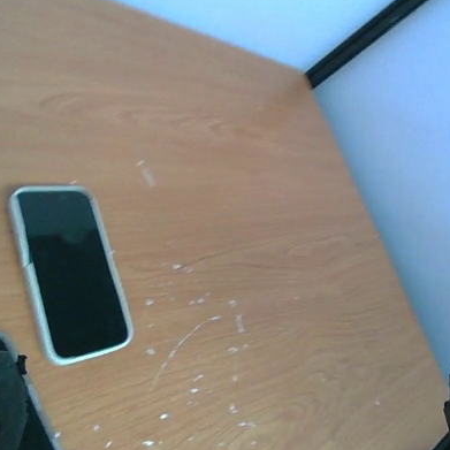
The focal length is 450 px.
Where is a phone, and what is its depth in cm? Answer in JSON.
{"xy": [73, 279], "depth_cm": 37.2}
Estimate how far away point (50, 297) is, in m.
0.35
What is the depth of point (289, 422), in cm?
47.8
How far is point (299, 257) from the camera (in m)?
0.63
